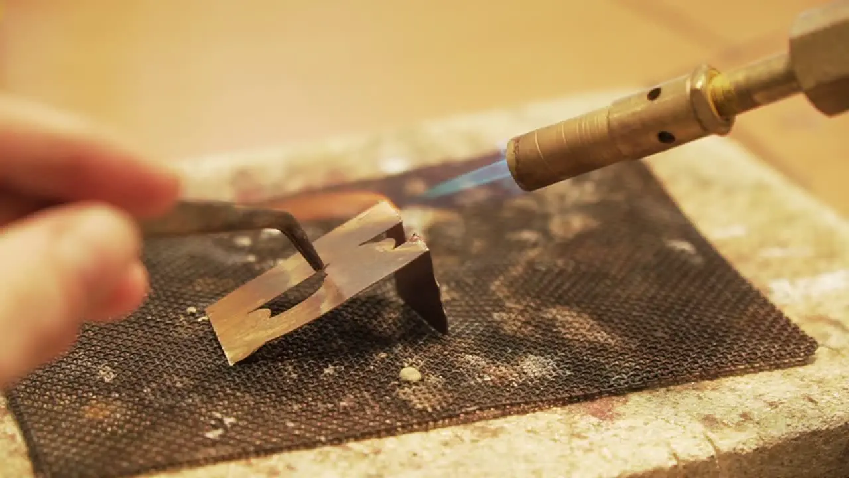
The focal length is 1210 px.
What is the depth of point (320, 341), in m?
0.24
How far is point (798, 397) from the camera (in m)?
0.24
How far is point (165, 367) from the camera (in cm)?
23.2
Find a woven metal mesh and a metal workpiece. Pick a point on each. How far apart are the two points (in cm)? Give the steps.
Woven metal mesh: pixel (342, 366), depth ≈ 23.5 cm
Metal workpiece: pixel (337, 287), depth ≈ 24.1 cm
Gap in the image plane ≈ 1.5 cm
Depth gap = 24.1 - 23.5 = 0.6 cm
Total distance = √(gap in the image plane² + depth gap²) = √(1.5² + 0.6²) = 1.6 cm
